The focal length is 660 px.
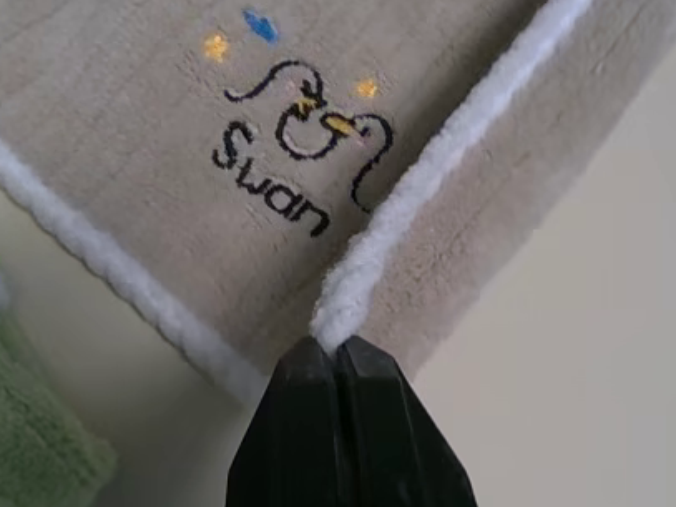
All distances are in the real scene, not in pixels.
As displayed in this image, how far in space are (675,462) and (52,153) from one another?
0.204m

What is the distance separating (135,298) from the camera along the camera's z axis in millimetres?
177

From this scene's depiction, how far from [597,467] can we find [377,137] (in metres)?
0.118

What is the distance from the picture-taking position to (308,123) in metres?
0.202

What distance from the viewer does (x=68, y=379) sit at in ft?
0.544

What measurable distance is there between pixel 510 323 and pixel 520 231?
27mm

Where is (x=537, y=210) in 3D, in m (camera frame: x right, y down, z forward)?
(0.059, -0.012, 0.202)

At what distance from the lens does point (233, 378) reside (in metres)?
0.177

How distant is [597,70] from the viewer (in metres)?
0.205

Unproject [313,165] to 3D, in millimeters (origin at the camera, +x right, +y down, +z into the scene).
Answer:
(-8, -26, 199)

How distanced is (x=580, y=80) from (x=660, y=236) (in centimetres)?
5.9

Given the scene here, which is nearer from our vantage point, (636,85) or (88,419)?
(88,419)

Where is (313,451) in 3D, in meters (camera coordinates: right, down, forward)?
(-0.003, 0.026, 0.085)

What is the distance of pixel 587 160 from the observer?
8.39 inches

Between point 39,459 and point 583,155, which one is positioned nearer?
point 39,459

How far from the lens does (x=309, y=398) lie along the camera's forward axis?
95 millimetres

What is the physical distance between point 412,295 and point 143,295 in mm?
73

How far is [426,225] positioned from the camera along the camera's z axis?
17.4 cm

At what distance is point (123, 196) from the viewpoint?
0.601 feet

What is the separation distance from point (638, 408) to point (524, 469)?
0.042m
